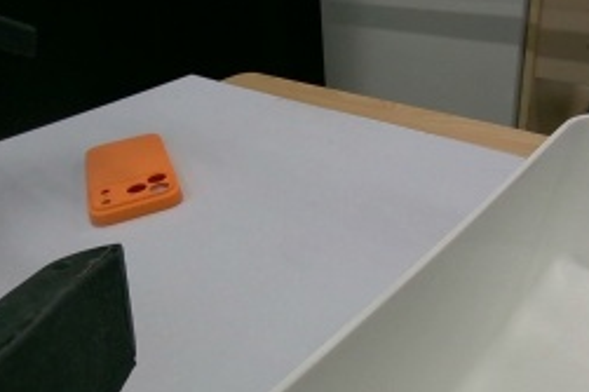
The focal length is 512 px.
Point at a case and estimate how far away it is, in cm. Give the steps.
Position in the image: (132, 179)
Opposite edges: (87, 189), (172, 168)
Apparent size = sqrt((172 - 87)^2 + (189 - 168)^2) = 88 px
Actual size ≈ 7.3 cm
Distance from the camera = focal length * actual size / apparent size = 512 * 7.3 / 88 = 42.5 cm
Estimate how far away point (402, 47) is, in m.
1.659
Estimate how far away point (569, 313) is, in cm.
27.6
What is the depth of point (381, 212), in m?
0.384
